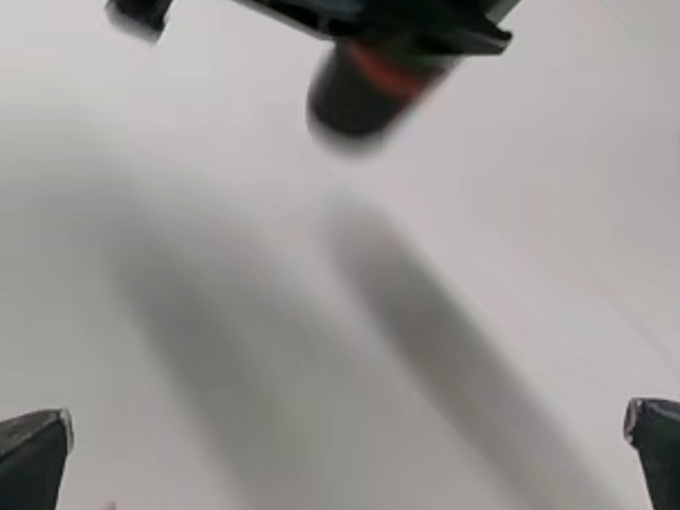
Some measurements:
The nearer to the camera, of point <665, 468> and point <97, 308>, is point <665, 468>.
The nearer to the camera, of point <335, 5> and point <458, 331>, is point <335, 5>.
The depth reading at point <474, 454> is 29.7 cm.
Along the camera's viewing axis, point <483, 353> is 33.2 cm out.
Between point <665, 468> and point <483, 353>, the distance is 23.6 cm.
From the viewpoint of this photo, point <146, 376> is 29.1 cm away.
